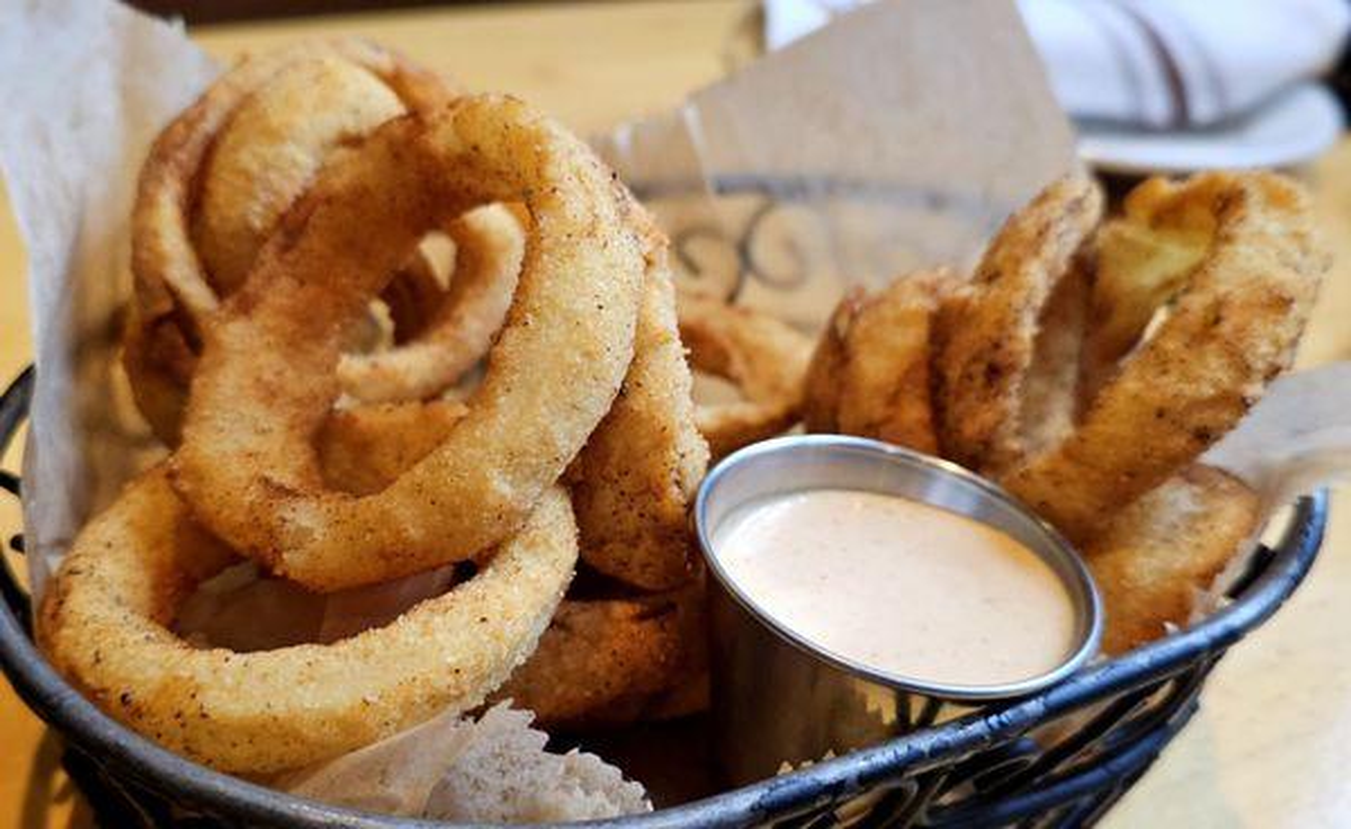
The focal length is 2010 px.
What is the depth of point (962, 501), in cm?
35.9
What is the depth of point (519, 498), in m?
0.310
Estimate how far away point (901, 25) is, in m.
0.437
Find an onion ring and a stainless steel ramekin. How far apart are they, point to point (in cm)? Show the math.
Onion ring: pixel (291, 679), depth ~ 29.2 cm
Stainless steel ramekin: pixel (825, 683), depth ~ 31.3 cm
Difference in the image plane ~ 7.9 cm
Depth difference = 31.3 - 29.2 = 2.1 cm
Distance = sqrt(difference in the image plane**2 + depth difference**2) = sqrt(7.9**2 + 2.1**2) = 8.2 cm
